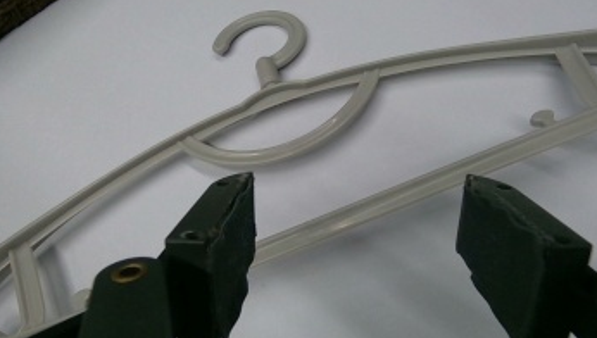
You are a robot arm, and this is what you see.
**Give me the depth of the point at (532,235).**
The point at (532,235) sits about 2.6 in away.

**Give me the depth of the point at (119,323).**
The point at (119,323) sits about 2.3 in away.

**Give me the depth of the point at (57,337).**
The point at (57,337) sits about 2.5 in away.

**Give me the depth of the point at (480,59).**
The point at (480,59) sits about 8.1 in away.

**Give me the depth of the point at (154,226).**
The point at (154,226) sits about 8.3 in away.

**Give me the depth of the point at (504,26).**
The point at (504,26) sits about 8.4 in away.

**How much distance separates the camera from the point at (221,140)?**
I'd say 9.0 in.

